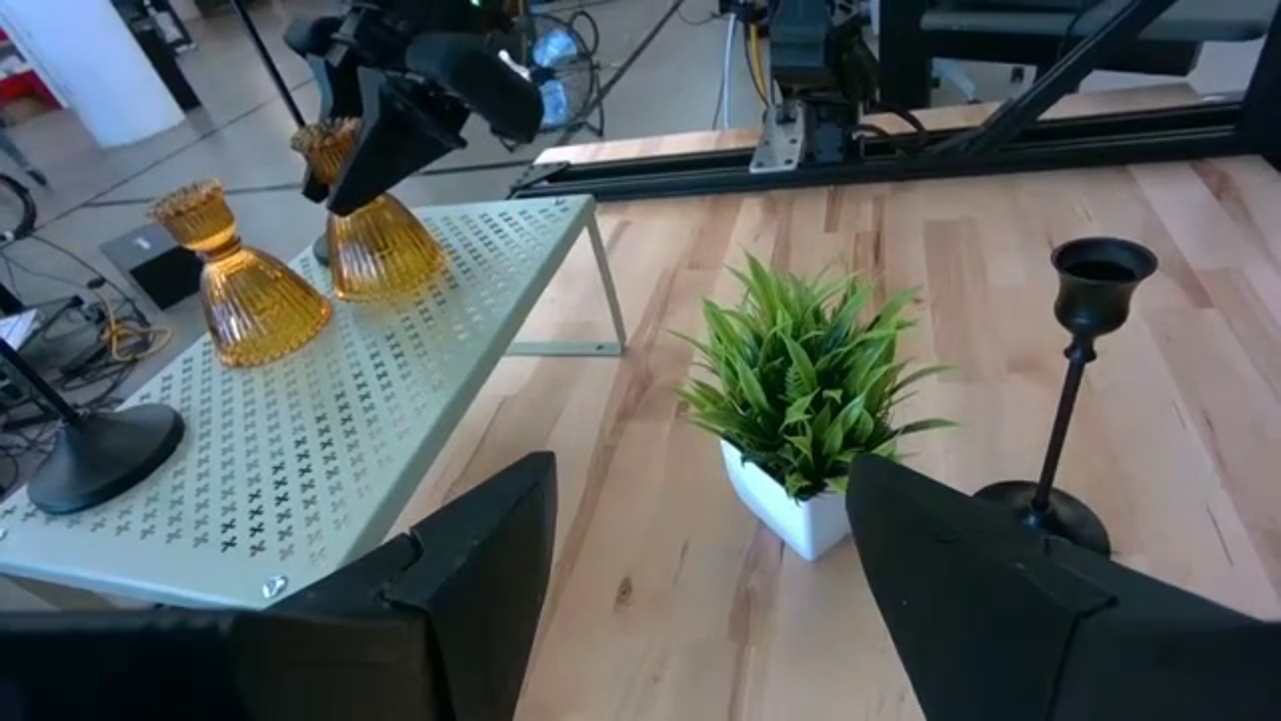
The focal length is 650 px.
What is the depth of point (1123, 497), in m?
0.34
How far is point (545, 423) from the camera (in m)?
0.48
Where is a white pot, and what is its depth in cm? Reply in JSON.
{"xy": [811, 521], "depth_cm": 31.7}
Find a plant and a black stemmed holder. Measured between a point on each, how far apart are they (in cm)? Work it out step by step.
Plant: at (797, 359), depth: about 27.5 cm
Black stemmed holder: at (1105, 267), depth: about 23.8 cm
Offset in the image plane: about 11.2 cm
Depth offset = 27.5 - 23.8 = 3.7 cm
Distance = sqrt(offset in the image plane^2 + depth offset^2) = sqrt(11.2^2 + 3.7^2) = 11.8 cm
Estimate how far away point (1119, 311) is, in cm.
23.3
